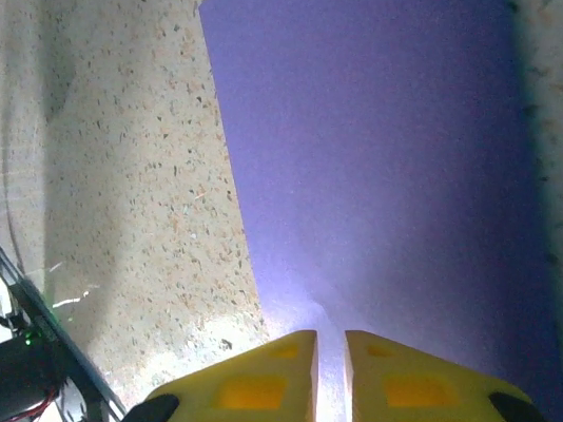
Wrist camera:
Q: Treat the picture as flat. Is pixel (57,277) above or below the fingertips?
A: In the picture, pixel (57,277) is above the fingertips.
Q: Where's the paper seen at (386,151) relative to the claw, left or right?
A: Right.
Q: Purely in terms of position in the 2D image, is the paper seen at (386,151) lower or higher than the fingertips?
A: The paper seen at (386,151) is higher in the 2D image.
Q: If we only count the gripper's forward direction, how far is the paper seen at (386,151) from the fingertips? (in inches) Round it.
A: Around 1 inch.
